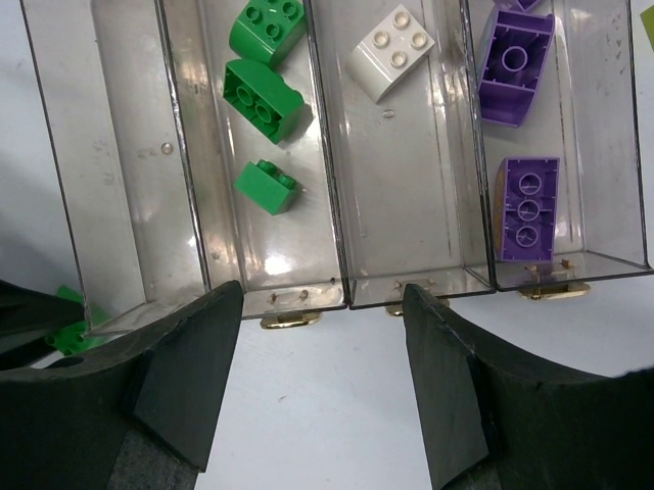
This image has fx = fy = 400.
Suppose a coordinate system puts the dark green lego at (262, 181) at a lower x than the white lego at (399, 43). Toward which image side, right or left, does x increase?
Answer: right
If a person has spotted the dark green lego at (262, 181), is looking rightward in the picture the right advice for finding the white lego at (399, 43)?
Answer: yes
